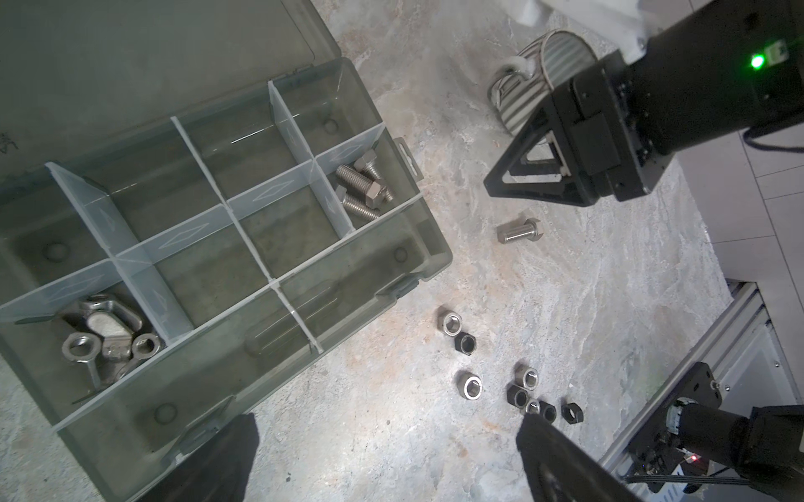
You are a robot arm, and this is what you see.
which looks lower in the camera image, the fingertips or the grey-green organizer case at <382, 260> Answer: In the camera image, the fingertips appear lower than the grey-green organizer case at <382, 260>.
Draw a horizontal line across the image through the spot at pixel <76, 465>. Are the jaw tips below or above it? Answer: In the image, the jaw tips are above the spot at pixel <76, 465>.
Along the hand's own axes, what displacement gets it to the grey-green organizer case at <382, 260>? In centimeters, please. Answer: Using the gripper's own axes, the move from the fingertips to the grey-green organizer case at <382, 260> is 0.4 centimetres to the left, 4.0 centimetres down and 20.2 centimetres forward.
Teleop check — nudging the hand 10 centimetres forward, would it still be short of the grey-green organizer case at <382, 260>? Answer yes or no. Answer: Yes
